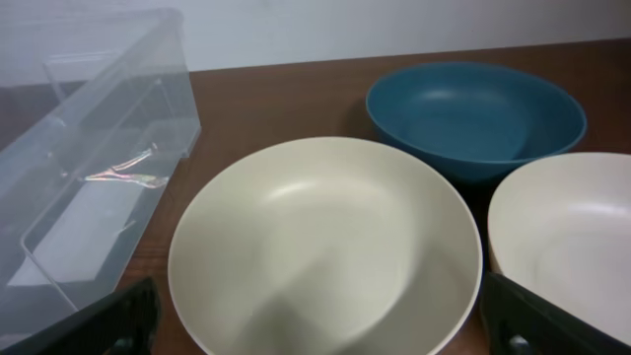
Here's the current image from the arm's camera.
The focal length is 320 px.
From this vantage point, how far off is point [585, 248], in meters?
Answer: Estimated at 0.242 m.
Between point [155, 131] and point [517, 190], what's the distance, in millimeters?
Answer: approx 308 mm
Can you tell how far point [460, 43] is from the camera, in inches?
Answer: 21.5 in from the camera.
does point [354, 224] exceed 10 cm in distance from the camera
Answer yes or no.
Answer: yes
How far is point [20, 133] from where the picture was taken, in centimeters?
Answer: Roughly 41.5 cm from the viewpoint.
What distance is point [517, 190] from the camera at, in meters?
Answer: 0.238 m.
